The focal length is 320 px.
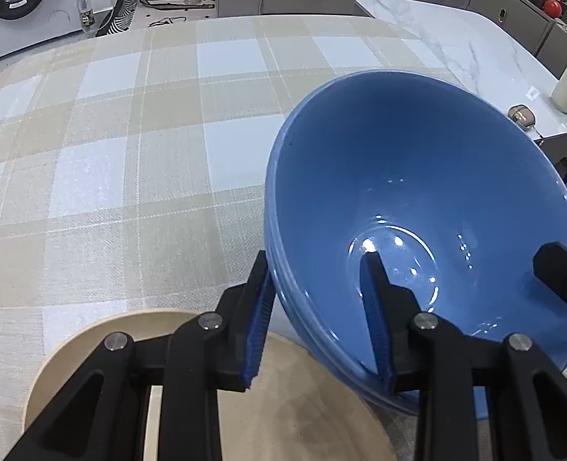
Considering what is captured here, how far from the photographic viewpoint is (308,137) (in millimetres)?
162

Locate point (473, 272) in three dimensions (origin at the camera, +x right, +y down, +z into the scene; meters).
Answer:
(0.140, 0.036, 0.208)

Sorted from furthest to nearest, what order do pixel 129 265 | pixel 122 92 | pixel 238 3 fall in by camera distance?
pixel 238 3 > pixel 122 92 > pixel 129 265

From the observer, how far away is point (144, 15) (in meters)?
1.411

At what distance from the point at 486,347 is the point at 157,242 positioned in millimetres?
243

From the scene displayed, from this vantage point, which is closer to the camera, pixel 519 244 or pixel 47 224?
pixel 519 244

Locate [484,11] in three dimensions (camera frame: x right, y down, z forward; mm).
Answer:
(1073, -1145, 1157)

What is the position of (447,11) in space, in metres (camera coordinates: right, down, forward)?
(0.615, -0.810, 0.876)

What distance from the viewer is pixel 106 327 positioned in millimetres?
181

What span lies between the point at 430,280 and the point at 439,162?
3.47 inches

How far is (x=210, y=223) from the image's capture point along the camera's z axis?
268 millimetres

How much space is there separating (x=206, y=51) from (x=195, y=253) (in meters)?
0.306

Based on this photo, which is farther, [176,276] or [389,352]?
[176,276]

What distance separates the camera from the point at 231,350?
84 mm

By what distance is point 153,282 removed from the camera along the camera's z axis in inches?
9.32

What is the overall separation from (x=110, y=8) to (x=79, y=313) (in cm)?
184.2

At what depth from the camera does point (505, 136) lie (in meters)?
0.185

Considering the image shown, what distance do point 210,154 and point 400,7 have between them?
954 mm

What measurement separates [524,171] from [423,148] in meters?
0.082

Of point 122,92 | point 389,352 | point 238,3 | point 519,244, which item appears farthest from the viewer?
point 238,3

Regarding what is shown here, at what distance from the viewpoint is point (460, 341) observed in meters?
0.073

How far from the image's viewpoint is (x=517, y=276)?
7.16 inches

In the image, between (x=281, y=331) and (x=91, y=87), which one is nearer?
(x=281, y=331)
